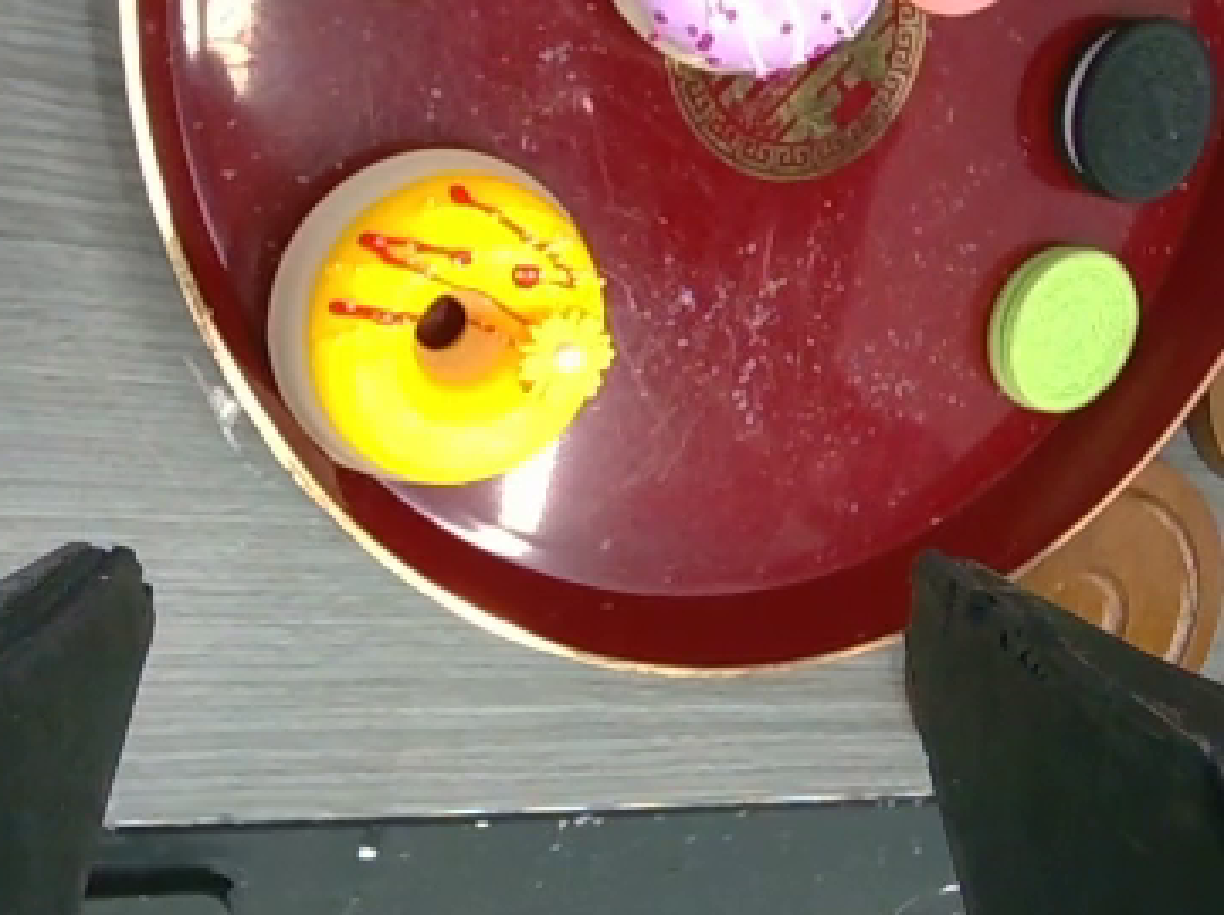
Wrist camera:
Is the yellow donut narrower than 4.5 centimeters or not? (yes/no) no
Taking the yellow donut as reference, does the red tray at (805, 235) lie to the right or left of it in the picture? right
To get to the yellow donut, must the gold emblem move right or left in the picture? left
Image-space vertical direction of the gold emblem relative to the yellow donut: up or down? up
